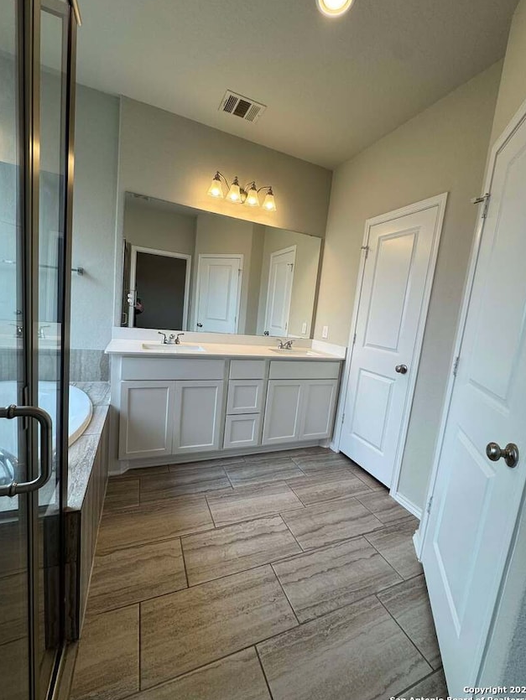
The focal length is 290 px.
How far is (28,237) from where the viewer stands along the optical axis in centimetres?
61

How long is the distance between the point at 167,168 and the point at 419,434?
274 cm

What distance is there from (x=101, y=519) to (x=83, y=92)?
288cm

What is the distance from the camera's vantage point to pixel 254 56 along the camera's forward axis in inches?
66.5

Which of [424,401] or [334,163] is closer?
[424,401]

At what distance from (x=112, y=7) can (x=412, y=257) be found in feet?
7.28

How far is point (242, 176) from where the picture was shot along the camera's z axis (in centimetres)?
255

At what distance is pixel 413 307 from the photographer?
1992mm

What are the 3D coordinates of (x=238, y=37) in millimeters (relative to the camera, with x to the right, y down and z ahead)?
(-133, -1732, 1581)

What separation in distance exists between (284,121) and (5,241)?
7.70 ft

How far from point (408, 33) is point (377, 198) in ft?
3.19

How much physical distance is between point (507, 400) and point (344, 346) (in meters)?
1.79

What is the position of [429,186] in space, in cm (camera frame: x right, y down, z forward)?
(112, -110, 191)

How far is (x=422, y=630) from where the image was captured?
1.19 metres

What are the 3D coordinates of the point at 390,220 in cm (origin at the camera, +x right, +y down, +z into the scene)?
(98, -99, 219)

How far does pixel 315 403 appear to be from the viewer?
8.59 ft

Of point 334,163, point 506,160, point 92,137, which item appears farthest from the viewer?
point 334,163

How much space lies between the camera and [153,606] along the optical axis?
1181 mm

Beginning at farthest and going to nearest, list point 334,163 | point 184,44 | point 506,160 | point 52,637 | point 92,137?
1. point 334,163
2. point 92,137
3. point 184,44
4. point 506,160
5. point 52,637

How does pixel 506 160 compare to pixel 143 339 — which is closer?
pixel 506 160

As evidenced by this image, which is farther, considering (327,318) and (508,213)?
(327,318)

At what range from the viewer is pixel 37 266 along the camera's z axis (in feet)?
2.10

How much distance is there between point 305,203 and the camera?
284 cm
